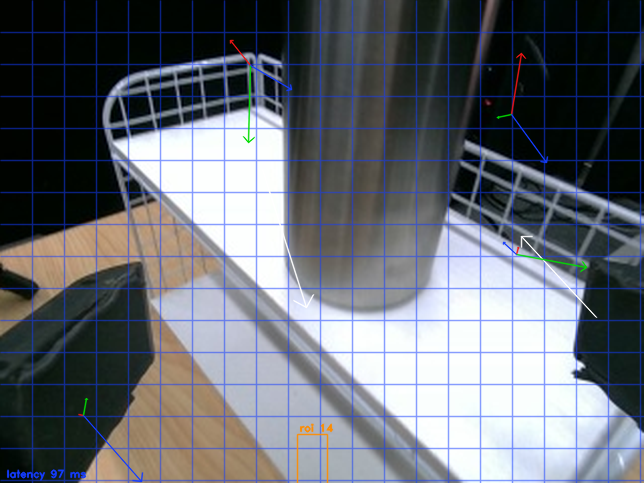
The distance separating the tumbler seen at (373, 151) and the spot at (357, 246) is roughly 5 cm.
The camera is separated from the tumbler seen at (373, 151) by 18 cm.
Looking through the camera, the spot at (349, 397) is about 39 cm away.
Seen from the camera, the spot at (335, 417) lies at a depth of 38 cm.
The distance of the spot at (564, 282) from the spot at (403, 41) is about 18 cm.
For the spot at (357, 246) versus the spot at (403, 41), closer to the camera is the spot at (403, 41).
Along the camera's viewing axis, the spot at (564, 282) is 25 cm out.
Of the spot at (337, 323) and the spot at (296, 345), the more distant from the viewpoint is the spot at (296, 345).
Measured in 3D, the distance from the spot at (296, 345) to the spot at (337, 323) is 23 cm.
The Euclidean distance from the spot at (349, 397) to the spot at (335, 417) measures 2 cm.
